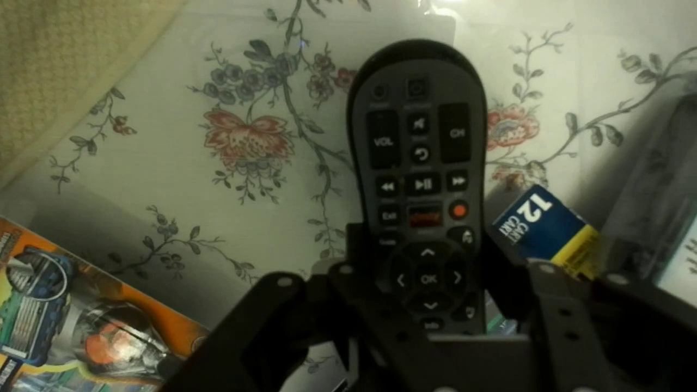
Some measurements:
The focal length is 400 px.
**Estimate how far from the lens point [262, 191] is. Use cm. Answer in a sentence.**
Point [262, 191] has a depth from the camera of 18.4 cm.

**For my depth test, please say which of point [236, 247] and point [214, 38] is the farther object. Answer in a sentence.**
Of point [236, 247] and point [214, 38], the one with the larger depth is point [236, 247].

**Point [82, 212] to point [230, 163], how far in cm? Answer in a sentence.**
The segment joining point [82, 212] and point [230, 163] has a length of 7.5 cm.

